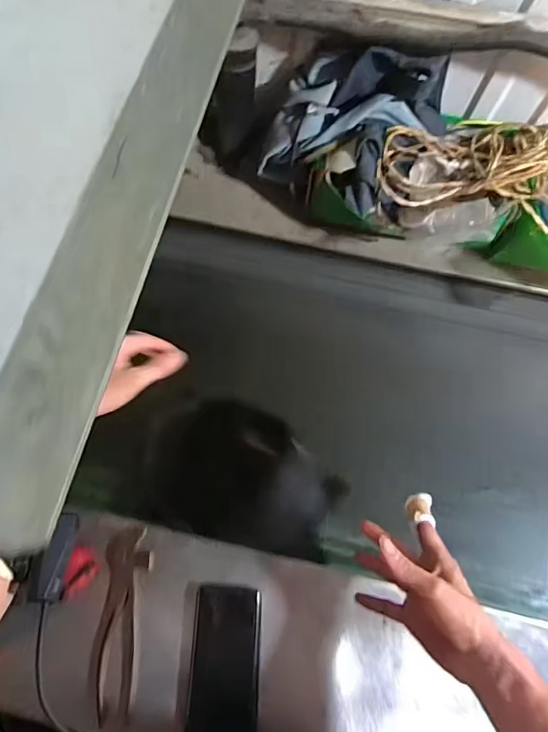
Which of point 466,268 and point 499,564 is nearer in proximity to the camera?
point 499,564

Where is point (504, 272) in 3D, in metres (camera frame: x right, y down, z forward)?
(0.392, -0.162, 0.833)

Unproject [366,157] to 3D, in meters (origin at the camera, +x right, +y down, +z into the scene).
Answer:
(0.140, -0.318, 0.714)

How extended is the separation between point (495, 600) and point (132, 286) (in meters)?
0.624

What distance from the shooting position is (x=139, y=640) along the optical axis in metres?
0.588

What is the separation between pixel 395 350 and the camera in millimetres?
778

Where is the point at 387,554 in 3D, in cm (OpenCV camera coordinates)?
(11.5, 19.0, 51.6)

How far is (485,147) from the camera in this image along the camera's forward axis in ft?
2.488

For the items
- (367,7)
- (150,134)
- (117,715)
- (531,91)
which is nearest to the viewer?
(150,134)

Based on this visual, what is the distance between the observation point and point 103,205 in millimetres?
237

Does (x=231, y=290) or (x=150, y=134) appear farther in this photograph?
(x=231, y=290)

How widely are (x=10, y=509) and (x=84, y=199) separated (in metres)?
0.150

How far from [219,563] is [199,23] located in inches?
22.95

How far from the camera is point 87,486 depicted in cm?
66.1

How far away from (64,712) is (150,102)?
24.74 inches

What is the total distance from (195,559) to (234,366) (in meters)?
0.269

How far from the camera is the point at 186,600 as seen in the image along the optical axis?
0.606 meters

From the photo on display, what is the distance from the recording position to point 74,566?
21.94 inches

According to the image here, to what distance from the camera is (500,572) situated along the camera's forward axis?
2.216 feet

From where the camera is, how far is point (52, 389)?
0.780 ft

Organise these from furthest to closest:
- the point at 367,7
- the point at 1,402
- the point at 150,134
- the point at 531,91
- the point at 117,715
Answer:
1. the point at 531,91
2. the point at 367,7
3. the point at 117,715
4. the point at 150,134
5. the point at 1,402

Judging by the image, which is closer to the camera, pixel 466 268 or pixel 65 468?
pixel 65 468

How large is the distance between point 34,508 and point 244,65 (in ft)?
2.266
